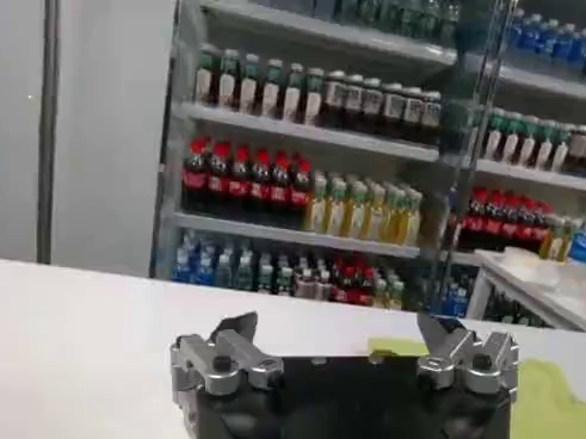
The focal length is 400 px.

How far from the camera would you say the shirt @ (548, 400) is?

~46.9 cm.

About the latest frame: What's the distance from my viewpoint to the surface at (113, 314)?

~54.4 cm.

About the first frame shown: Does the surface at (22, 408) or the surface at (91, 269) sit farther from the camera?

The surface at (91, 269).

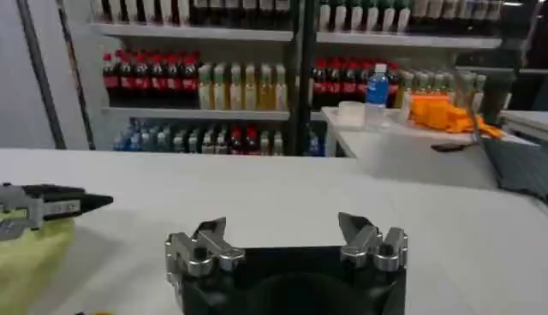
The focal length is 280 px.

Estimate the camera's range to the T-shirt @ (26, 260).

~32.0 cm.

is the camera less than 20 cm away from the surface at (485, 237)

No.

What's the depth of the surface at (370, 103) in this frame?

~87.8 cm.

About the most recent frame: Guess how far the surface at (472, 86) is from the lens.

~139.2 cm.

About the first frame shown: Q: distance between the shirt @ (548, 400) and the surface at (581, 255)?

~66.1 cm.

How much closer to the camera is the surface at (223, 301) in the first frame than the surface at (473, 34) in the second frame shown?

71.2 cm.

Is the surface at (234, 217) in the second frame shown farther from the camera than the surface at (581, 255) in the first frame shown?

No.

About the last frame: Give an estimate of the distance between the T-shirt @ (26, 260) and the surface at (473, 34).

~175.8 cm.

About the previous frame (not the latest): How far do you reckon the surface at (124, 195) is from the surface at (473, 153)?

~153.2 cm.

